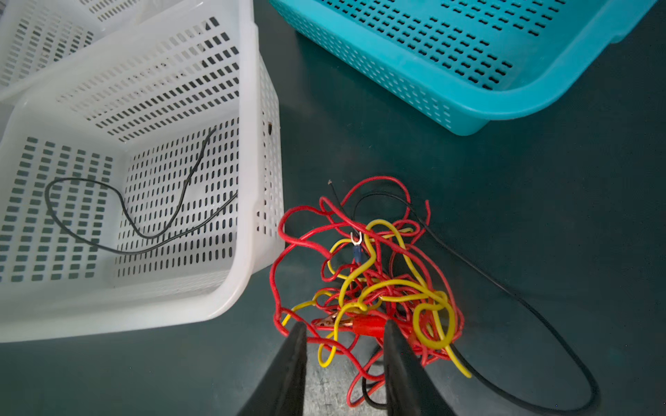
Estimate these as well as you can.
Input: To point the jaws dead-on at the blue basket at <479, 61>, how much should they move horizontally and vertically in the gripper's frame in metres? Return JSON. Count right and up as positive.
Output: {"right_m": 0.137, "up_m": 0.102}
Input: distance left right from fingers to the white basket at <116, 122> in metres? Return JSON. Use signs: + is right.
Output: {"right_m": -0.312}
Input: How far ahead, along the approach direction, is the white basket at <116, 122> from the gripper fingers in metres? Return JSON.
Output: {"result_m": 0.268}
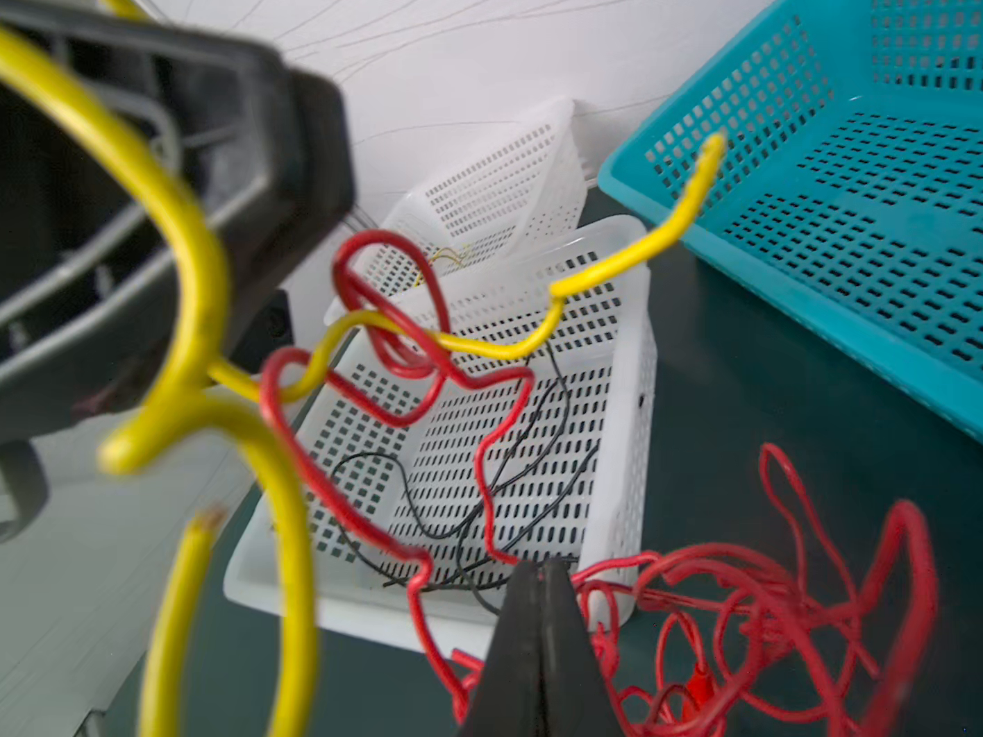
Input: To point the jaws dead-on at the teal basket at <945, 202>, how much should they move horizontally and vertically in the gripper's frame in metres? Return JSON. Use signs: + is right and up.
Output: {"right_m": 0.278, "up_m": 0.015}
Input: How far ahead, along the approach direction, is the teal basket from the gripper fingers in metres? Return JSON.
Output: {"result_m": 0.259}
